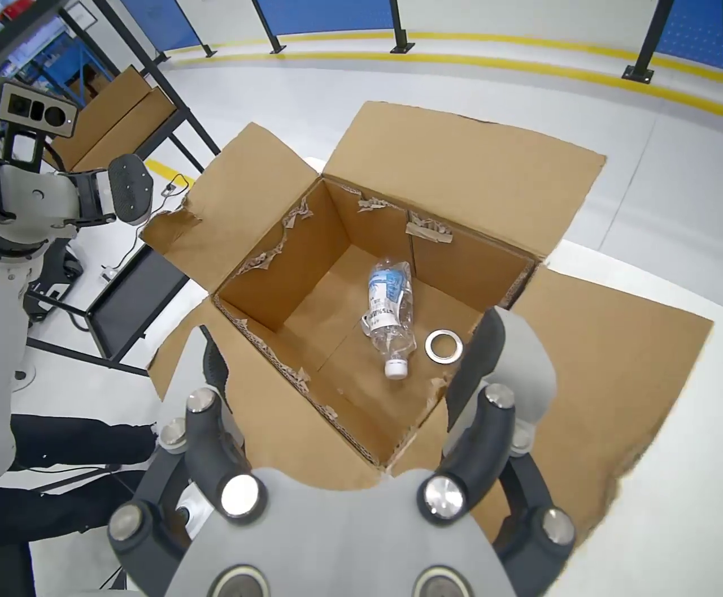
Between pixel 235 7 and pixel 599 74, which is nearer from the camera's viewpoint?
pixel 599 74

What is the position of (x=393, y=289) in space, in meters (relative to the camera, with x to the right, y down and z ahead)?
(0.054, -0.011, 0.389)

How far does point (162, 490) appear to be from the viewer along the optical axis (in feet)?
0.210

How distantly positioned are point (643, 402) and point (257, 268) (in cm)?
42.2

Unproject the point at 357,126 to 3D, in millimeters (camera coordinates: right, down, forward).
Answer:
(3, -241, 376)

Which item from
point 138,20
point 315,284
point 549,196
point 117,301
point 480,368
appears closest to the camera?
point 480,368

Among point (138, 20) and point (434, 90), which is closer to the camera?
point (434, 90)

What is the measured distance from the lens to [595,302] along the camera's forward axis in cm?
20.5

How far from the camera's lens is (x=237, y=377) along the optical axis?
0.289 m

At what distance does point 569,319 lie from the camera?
20.8cm

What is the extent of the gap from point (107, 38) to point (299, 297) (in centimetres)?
356.2

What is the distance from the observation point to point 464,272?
34.6cm

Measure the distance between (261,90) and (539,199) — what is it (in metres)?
2.676

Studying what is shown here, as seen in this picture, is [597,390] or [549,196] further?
[549,196]

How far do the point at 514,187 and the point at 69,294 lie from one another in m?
2.462

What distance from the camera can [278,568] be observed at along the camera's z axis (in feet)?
0.158

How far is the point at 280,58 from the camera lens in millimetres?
2310

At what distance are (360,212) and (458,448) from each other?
0.373 m

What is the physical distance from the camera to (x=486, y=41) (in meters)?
1.660

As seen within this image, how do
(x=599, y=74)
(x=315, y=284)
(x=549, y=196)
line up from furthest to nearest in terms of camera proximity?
(x=599, y=74)
(x=315, y=284)
(x=549, y=196)

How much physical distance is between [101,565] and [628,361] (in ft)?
5.577

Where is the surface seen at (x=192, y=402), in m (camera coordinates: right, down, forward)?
(-0.045, 0.029, 0.076)

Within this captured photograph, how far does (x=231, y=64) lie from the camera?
2.552 metres
